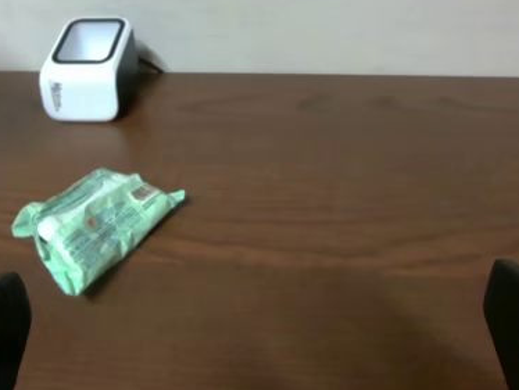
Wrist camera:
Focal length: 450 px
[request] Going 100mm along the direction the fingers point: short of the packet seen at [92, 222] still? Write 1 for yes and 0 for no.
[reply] 1
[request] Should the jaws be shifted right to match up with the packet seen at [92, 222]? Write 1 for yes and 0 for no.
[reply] 0
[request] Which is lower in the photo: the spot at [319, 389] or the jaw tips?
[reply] the spot at [319, 389]
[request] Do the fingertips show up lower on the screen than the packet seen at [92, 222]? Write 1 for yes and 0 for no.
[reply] 1
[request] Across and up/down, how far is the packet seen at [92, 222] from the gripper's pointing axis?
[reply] 108mm left, 107mm down
